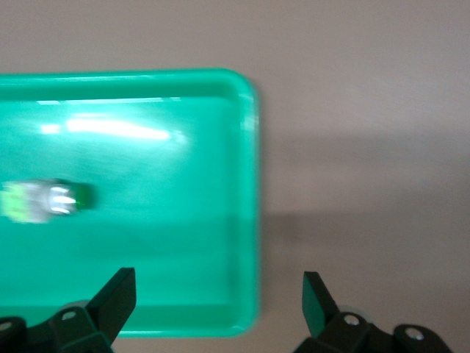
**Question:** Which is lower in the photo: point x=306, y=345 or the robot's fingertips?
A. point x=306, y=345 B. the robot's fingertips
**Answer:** A. point x=306, y=345

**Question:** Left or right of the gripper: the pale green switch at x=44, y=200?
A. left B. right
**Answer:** A. left

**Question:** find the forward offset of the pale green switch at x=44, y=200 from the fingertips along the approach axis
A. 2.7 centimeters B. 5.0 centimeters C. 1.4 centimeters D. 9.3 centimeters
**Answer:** D. 9.3 centimeters

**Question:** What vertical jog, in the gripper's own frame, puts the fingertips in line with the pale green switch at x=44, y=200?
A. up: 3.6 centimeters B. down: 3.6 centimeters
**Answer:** A. up: 3.6 centimeters

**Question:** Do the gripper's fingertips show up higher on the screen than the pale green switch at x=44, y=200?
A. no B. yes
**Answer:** A. no

